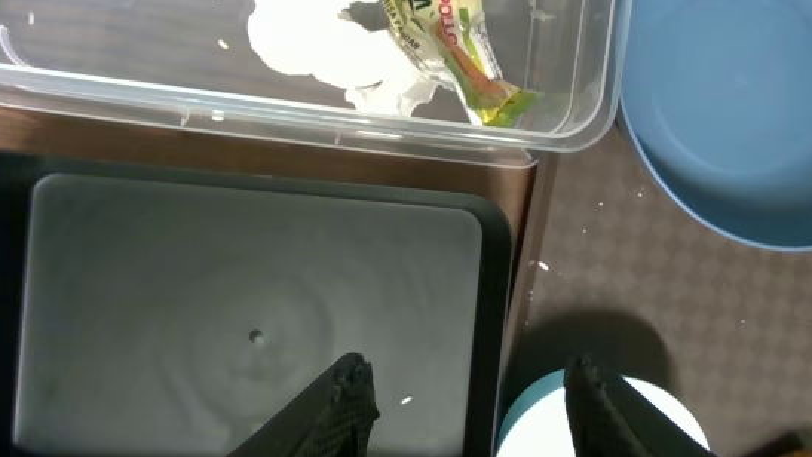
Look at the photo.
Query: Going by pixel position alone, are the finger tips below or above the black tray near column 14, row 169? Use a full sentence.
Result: In the camera image, the finger tips are below the black tray near column 14, row 169.
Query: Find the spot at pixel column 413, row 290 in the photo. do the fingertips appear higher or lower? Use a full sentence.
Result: The fingertips are lower in the photo.
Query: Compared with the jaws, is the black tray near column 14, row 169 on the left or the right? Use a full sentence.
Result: In this image, the black tray sits on the gripper's left.
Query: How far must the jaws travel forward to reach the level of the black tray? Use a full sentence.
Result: The approach depth from the fingertips to the black tray is about 15.3 centimetres.
